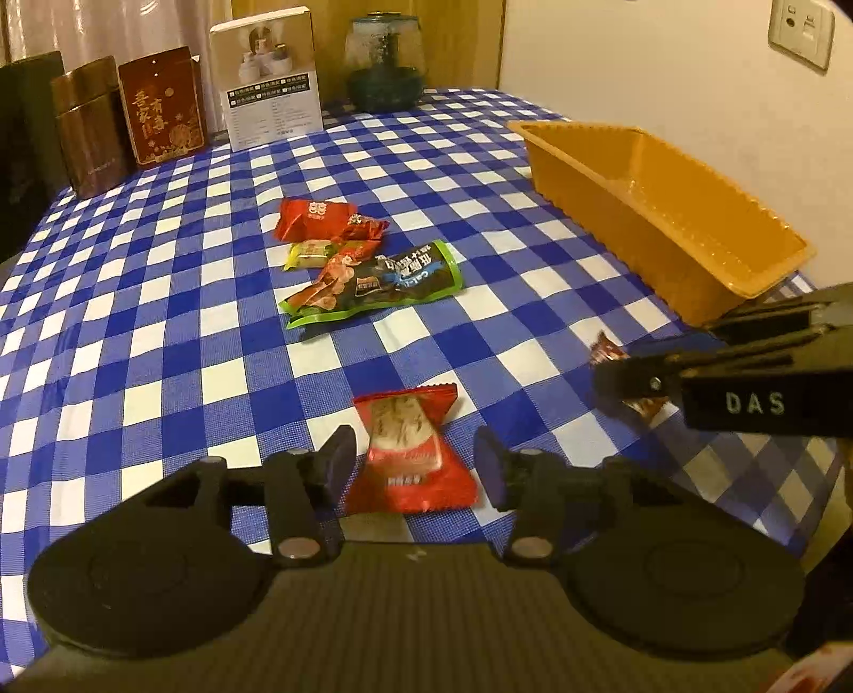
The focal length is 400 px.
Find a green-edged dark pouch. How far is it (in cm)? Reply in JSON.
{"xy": [384, 283], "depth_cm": 23.9}
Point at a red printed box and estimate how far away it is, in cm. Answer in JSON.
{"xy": [163, 104], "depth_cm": 39.3}
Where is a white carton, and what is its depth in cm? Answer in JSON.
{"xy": [267, 75], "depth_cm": 40.9}
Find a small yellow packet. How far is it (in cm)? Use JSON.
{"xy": [312, 255], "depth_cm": 27.9}
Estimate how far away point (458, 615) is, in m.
0.04
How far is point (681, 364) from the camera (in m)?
0.12
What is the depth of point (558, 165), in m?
0.30
